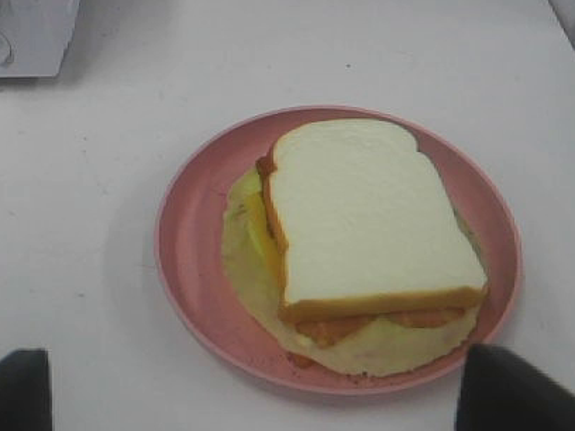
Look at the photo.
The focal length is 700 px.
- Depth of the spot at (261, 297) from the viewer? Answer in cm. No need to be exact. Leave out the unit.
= 38
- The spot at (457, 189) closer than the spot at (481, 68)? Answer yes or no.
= yes
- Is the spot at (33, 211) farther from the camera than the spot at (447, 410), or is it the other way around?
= spot at (33, 211)
